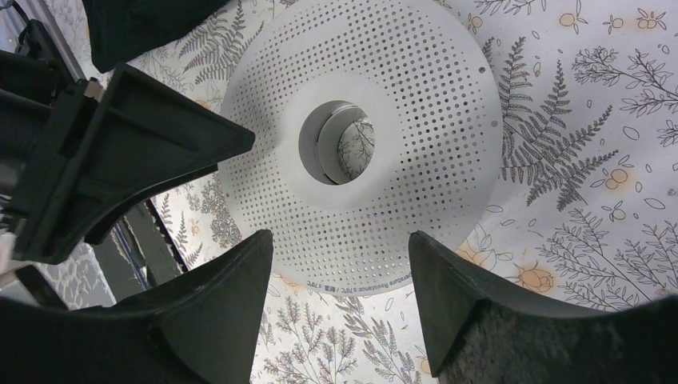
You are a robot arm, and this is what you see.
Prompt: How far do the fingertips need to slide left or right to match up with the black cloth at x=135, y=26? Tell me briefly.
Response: Roughly 22.1 centimetres left.

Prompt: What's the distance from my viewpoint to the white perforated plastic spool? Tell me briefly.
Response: It's 20.8 centimetres away.

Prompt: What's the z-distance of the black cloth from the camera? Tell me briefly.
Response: Roughly 36.7 centimetres.

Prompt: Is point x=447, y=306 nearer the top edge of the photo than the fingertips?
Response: Nope.

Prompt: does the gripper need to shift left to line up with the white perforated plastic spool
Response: Nope

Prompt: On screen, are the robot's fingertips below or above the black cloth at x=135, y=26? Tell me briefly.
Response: The robot's fingertips appear below the black cloth at x=135, y=26 in the shot.

